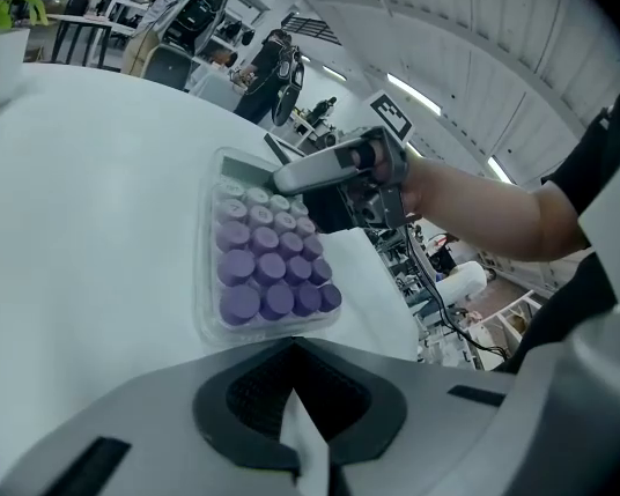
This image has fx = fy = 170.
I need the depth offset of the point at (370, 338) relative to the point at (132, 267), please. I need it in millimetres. 150
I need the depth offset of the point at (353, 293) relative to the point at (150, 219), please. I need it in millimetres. 158
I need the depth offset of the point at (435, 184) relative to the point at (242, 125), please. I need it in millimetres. -86
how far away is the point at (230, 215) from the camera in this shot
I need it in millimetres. 96
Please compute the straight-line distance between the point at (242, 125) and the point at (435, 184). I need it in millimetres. 344
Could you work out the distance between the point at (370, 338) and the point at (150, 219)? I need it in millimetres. 265
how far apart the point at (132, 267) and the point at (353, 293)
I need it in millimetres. 242
